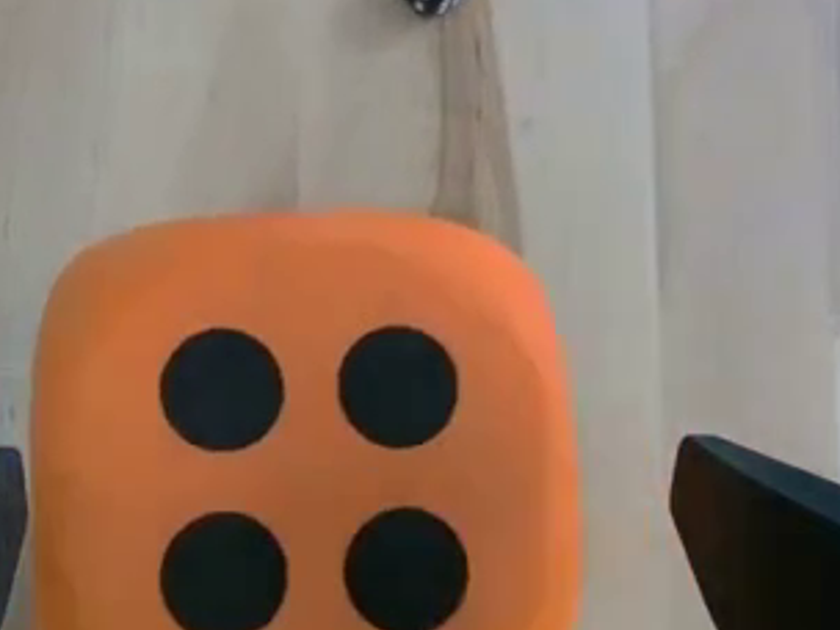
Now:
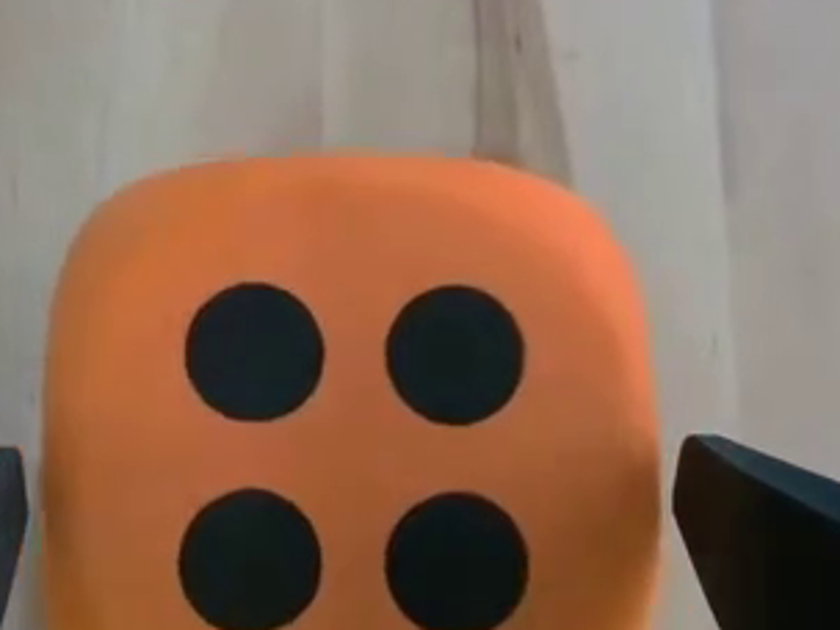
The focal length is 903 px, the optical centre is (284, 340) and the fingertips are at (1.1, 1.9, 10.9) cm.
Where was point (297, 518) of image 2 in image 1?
[263, 534]
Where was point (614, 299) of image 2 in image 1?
[542, 341]
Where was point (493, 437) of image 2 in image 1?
[433, 458]
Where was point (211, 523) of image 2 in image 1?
[187, 542]
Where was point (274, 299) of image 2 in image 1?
[241, 343]
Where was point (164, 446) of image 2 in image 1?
[143, 474]
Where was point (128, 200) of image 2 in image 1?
[121, 248]
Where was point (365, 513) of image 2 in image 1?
[324, 527]
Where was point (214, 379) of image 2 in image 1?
[186, 414]
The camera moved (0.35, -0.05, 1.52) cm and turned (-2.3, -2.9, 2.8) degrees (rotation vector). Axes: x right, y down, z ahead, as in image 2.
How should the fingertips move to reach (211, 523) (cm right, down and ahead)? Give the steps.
In image 1: (187, 542)
Lens distortion: small
With the camera's turn undone = (187, 542) rotated by (2.3, 2.9, -2.8) degrees = (243, 507)
Disparity in x = 243 − 211 = 32 px
Pixels from centre = 243 − 284 = -41 px
Depth = (focal length × move right − pixels from centre × move ahead) ÷ disparity = (903 × 0.35 − (-41) × 1.52) ÷ 32 = (316.05 − (-62.32)) ÷ 32 = 378.37 ÷ 32 = 11.8 cm
Right of the camera = (x − centre x) × depth ÷ focal length = (211 − 284) × 11.8 ÷ 903 = -1.0 cm
Down from the camera = (y − centre y) × depth ÷ focal length = (523 − 340) × 11.8 ÷ 903 = 2.4 cm
Offset = (right, down, depth) − fingertips = (-1.0, 2.4, 11.8) − (1.1, 1.9, 10.9) = (-2.1, 0.5, 0.9) cm
Between the fingers? maybe
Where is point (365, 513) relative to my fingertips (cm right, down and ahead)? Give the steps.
In image 1: (324, 527)
Lens distortion: small
With the camera's turn undone = (324, 527) rotated by (2.3, 2.9, -2.8) degrees = (378, 487)
Disparity in y = 487 − 513 = -26 px
Pixels from centre = 487 − 340 = 147 px
Depth = (focal length × move down − pixels from centre × move ahead) ÷ disparity = (903 × (-0.05) − 147 × 1.52) ÷ (-26) = (-45.15 − 223.44) ÷ (-26) = -268.59 ÷ (-26) = 10.3 cm
Right of the camera = (x − centre x) × depth ÷ focal length = (365 − 284) × 10.3 ÷ 903 = 0.9 cm
Down from the camera = (y − centre y) × depth ÷ focal length = (513 − 340) × 10.3 ÷ 903 = 2.0 cm
Offset = (right, down, depth) − fingertips = (0.9, 2.0, 10.3) − (1.1, 1.9, 10.9) = (-0.2, 0.1, -0.6) cm
Between the fingers? yes
